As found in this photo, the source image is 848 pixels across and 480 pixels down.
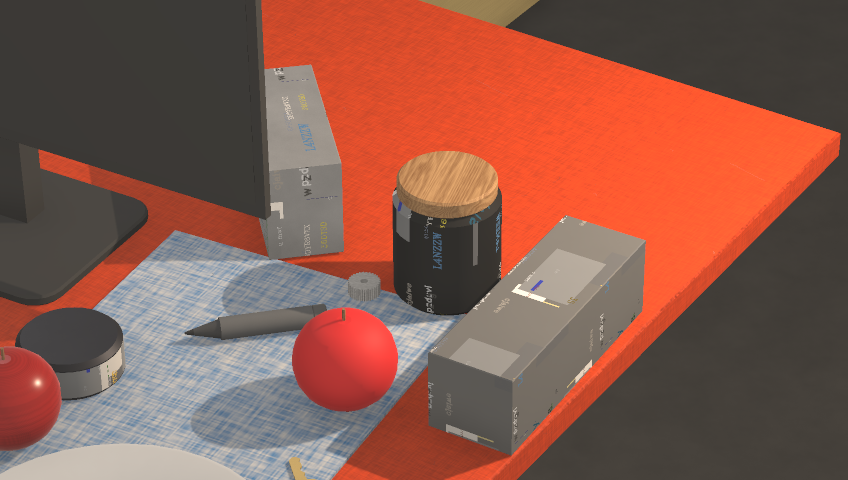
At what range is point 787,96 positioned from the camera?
373.8 centimetres

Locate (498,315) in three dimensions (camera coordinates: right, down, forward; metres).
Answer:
(0.058, 0.058, 2.065)

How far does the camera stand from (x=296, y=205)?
2.226m

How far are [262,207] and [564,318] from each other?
0.853ft

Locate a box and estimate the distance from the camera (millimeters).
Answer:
[535,334], 2044 millimeters

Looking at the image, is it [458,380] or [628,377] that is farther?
[628,377]

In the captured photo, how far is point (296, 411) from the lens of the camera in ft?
6.819

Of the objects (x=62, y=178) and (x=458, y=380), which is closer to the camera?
(x=458, y=380)

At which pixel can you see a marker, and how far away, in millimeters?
(258, 323), 2150 millimeters

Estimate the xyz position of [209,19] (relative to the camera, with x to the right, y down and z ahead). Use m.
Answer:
(-0.165, -0.169, 2.050)

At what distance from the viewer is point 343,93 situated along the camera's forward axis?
97.80 inches

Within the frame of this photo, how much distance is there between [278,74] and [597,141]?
11.82 inches

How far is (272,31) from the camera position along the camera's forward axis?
2582 millimetres

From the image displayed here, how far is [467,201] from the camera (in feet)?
6.969

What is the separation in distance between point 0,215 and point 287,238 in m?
0.257

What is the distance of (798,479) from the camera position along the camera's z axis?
303.6cm

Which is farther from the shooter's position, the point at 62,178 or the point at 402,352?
the point at 62,178

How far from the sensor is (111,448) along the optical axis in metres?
2.008

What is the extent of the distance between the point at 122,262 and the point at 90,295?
5.3cm
